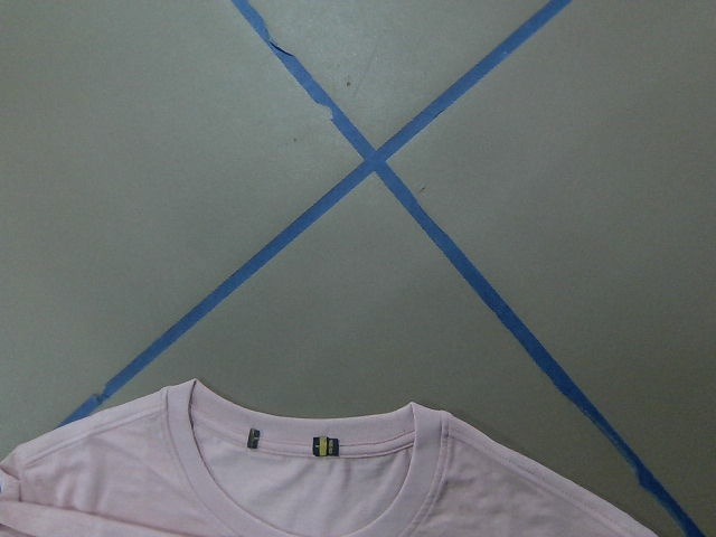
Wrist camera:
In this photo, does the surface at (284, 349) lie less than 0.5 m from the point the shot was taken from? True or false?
true
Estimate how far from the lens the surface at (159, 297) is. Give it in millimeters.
around 379 mm
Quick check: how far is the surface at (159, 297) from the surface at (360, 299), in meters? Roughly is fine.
around 0.15 m
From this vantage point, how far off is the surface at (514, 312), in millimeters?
around 324 mm
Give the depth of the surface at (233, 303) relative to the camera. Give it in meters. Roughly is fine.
around 0.37 m
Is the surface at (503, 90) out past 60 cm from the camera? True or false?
false
